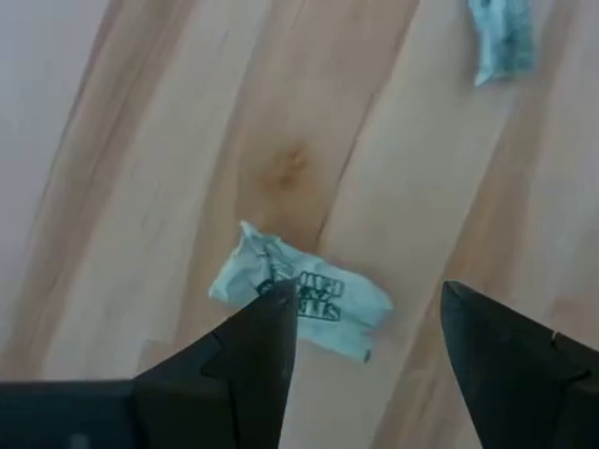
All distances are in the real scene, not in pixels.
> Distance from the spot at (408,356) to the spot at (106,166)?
12.1 centimetres
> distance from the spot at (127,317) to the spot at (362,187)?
8.9 centimetres
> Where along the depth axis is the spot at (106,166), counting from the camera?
13.1 centimetres
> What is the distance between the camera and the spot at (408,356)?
14.5 centimetres
